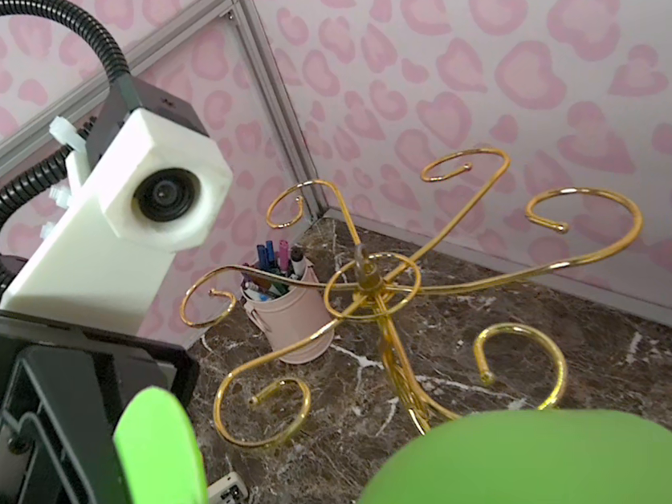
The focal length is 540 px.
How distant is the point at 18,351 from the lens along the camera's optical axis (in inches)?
5.62

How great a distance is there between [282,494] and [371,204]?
1.534 ft

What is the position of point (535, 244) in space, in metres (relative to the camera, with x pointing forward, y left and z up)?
(0.762, -0.235, 0.011)

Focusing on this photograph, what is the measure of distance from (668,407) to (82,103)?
0.70 metres

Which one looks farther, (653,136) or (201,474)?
(653,136)

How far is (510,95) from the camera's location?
64.8 cm

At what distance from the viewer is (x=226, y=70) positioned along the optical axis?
2.716 feet

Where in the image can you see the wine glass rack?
[365, 284]

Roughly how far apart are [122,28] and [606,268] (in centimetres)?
66.4

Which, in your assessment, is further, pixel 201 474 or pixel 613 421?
pixel 613 421

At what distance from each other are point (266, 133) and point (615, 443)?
0.81m

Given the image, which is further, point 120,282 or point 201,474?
point 120,282

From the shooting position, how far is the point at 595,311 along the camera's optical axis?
69.7 cm

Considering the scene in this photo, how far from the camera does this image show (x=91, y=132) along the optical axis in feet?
0.52

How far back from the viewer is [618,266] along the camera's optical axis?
2.317 ft

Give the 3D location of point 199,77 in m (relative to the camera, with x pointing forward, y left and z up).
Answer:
(0.797, 0.211, 0.251)

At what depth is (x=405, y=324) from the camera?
2.473 feet

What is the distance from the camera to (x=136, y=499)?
0.12 metres
